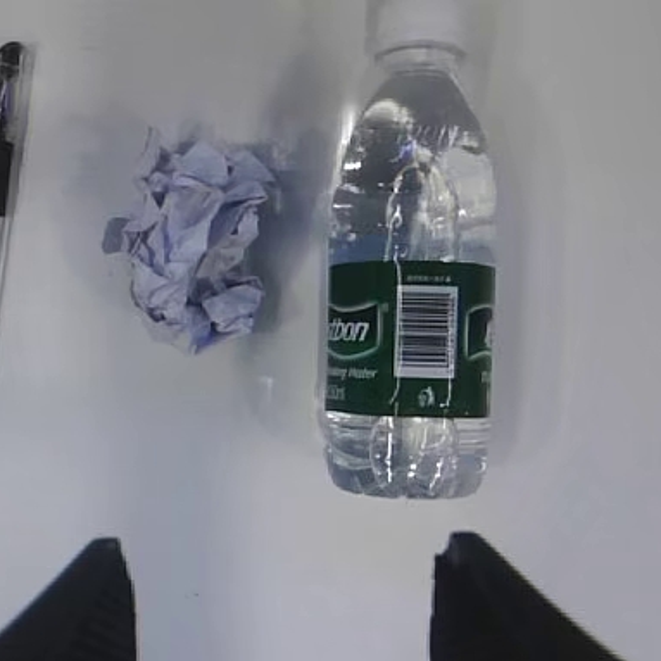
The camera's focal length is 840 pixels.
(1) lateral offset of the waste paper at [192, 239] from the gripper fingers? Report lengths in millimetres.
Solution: left 25
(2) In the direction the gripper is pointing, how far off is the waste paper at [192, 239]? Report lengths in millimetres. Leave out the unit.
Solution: 184
